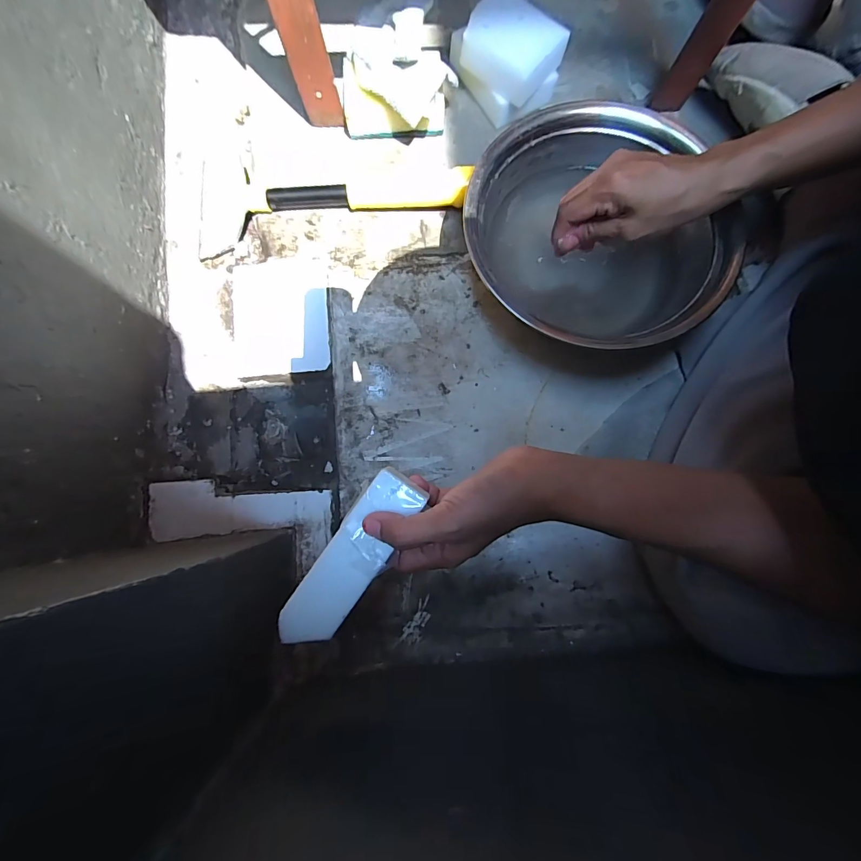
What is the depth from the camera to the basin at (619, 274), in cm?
38.3
